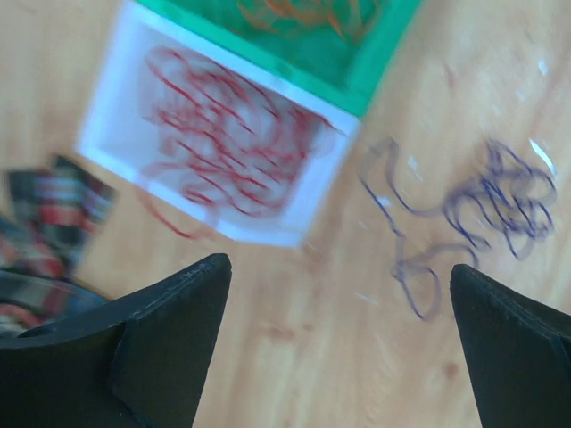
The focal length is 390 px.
If the gripper were to line up with the plaid cloth at column 17, row 258, would it shift left or right?
left

Distance of the plaid cloth at column 17, row 258 from the lens in mm? Roughly is fine. Leave out the unit.
405

